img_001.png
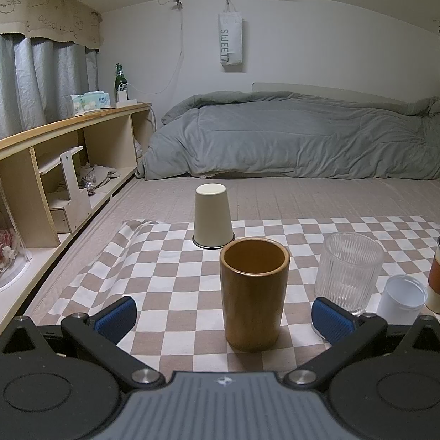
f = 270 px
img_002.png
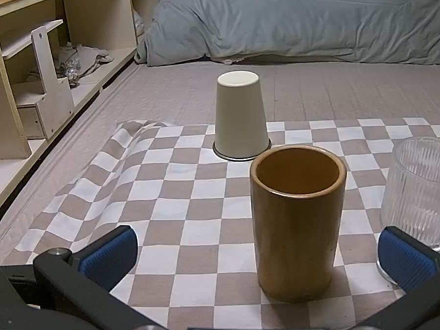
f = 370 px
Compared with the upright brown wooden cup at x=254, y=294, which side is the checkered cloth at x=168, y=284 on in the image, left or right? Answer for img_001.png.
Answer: Left
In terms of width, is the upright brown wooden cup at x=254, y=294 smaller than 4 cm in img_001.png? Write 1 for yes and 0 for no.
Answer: 0
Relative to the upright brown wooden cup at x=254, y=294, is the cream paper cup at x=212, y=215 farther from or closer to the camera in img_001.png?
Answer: Farther
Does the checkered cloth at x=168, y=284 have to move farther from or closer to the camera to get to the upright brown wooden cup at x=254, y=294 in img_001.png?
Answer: Closer
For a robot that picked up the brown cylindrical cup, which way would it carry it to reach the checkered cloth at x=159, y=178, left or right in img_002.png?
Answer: Left
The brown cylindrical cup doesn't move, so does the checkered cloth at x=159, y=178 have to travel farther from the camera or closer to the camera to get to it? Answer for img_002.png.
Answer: Closer
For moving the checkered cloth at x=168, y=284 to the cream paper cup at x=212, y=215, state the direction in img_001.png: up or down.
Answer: Up
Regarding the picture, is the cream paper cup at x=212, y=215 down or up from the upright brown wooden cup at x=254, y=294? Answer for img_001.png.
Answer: Up
